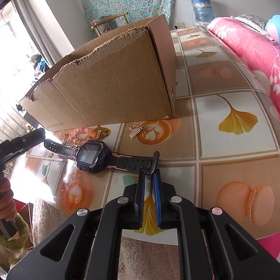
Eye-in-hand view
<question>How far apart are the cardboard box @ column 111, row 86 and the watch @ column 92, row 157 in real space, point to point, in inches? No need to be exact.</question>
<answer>roughly 3 in</answer>
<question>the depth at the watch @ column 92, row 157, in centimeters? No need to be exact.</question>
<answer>roughly 16 cm</answer>
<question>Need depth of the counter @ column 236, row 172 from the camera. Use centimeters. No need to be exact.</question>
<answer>roughly 10 cm</answer>
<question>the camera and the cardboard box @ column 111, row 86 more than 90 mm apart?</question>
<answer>yes</answer>
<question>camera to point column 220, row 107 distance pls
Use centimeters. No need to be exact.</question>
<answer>roughly 14 cm</answer>
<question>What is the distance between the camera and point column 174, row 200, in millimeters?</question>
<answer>roughly 74 mm</answer>
